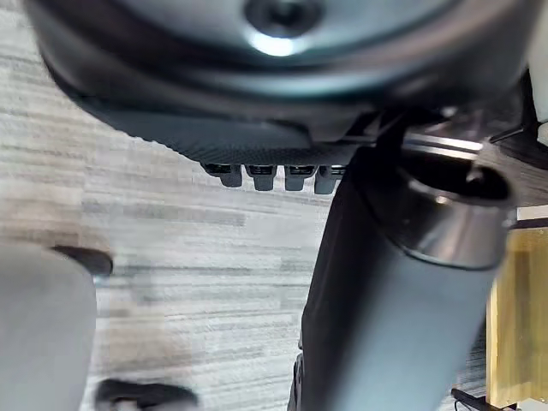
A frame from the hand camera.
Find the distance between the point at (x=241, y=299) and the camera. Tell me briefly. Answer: About 0.585 meters.
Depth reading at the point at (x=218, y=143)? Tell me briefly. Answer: Approximately 0.060 meters.
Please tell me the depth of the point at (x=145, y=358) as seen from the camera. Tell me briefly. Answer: The camera is 0.507 meters from the point at (x=145, y=358).
